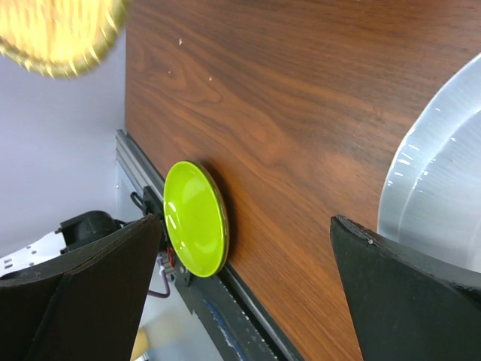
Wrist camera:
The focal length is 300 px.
Input: If the image centre were the origin and the x-axis pointed left, would the white plate near 430,206's x value be negative or positive?
Output: negative
Input: Which way should the woven yellow plate near 55,37 be pushed to move it toward the nearest side edge of the photo, right or left?
Output: left
